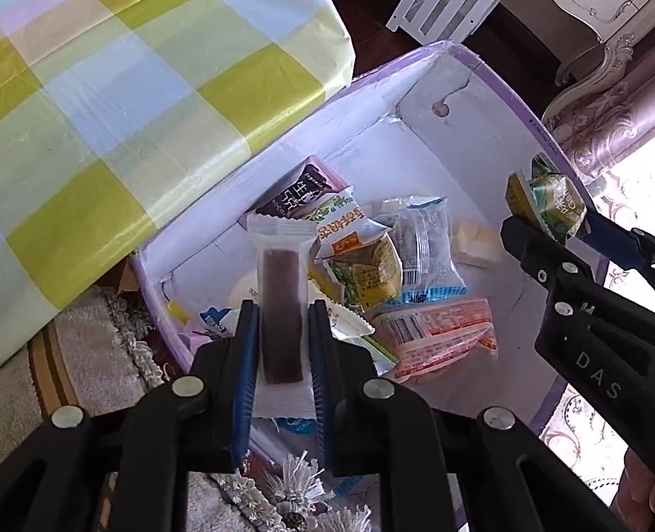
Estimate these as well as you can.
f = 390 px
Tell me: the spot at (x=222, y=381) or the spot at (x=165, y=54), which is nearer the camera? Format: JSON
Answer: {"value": "spot at (x=222, y=381)"}
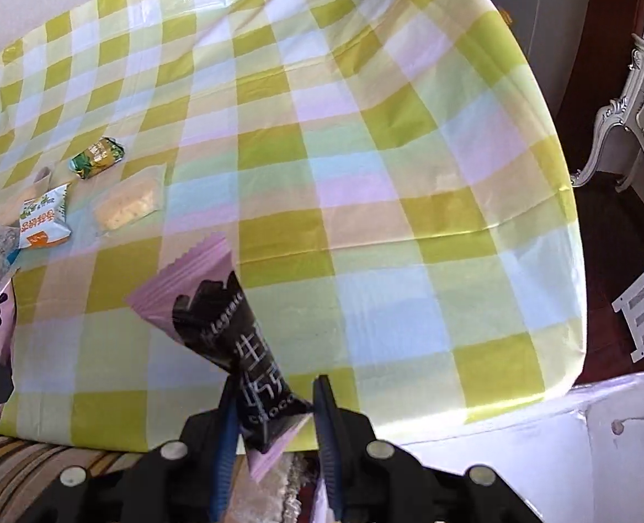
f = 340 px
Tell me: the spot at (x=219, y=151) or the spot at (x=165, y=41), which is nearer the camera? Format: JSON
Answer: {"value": "spot at (x=219, y=151)"}
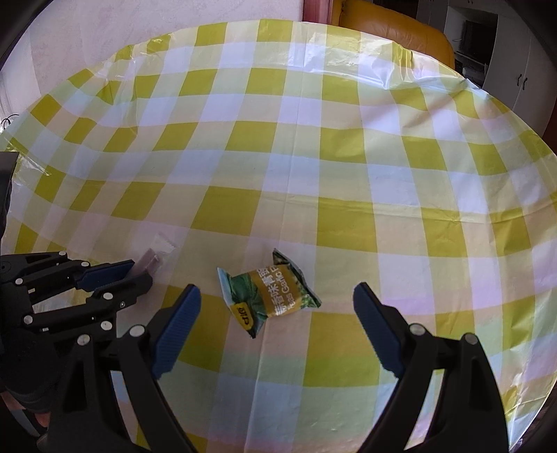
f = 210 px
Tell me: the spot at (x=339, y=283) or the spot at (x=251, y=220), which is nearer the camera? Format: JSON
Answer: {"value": "spot at (x=339, y=283)"}
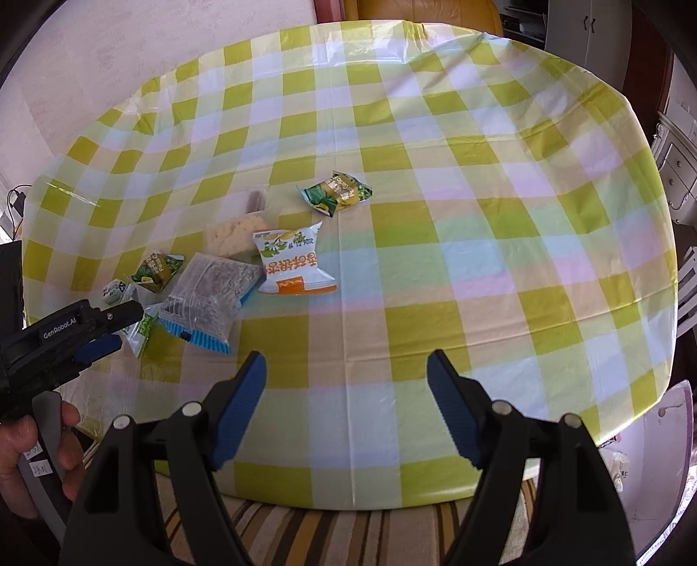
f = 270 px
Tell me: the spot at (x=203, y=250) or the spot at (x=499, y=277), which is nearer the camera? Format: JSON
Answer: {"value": "spot at (x=499, y=277)"}
